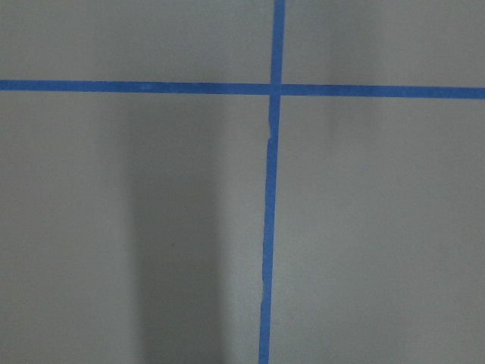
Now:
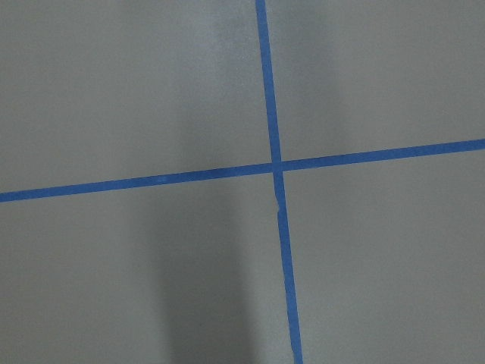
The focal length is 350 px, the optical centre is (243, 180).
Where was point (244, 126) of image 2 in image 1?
[245, 37]
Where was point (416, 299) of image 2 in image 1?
[396, 246]
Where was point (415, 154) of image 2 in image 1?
[428, 95]
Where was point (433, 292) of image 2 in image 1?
[415, 242]
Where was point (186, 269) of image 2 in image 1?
[164, 187]
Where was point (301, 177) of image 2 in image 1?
[300, 105]
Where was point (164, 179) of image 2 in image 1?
[149, 86]
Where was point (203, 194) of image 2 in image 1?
[190, 109]
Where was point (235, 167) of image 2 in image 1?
[228, 84]
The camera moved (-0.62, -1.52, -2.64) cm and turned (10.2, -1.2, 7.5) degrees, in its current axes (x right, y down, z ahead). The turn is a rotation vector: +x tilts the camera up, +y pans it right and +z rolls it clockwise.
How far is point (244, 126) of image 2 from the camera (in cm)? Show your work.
Same point in image 1: (245, 37)
Lens distortion: small
Without the rotation = (245, 37) rotated by (-10.2, 1.2, -7.5) degrees = (238, 106)
Parallax in y = 106 - 126 = -20 px
Pixels from centre = 106 - 180 = -74 px
Depth = (focal length * move down - pixels from centre * move ahead) / parallax = (350 * (-1.52) - (-74) * (-2.64)) / (-20) = (-532 - 195.36) / (-20) = -727.36 / (-20) = 36.4 cm
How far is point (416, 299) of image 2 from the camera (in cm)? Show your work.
Same point in image 1: (396, 246)
Lens distortion: small
Without the rotation = (396, 246) rotated by (-10.2, 1.2, -7.5) degrees = (424, 292)
Parallax in x = 424 - 416 = 8 px, too small to triangulate
Depth ≈ 34.2 cm
